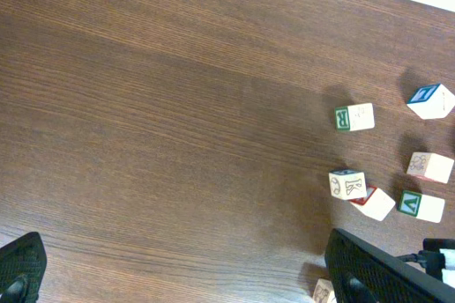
[request] From this vantage point, how far off is the top block at (432, 101)?
[reply] Approx. 345 millimetres
[request] From the tips of the fingers, how far forward along the approach axis is the bottom block at (422, 206)?
[reply] Approx. 211 millimetres
[request] Say whether the bottom block at (422, 206) is left of the gripper. Yes or no?
[reply] No
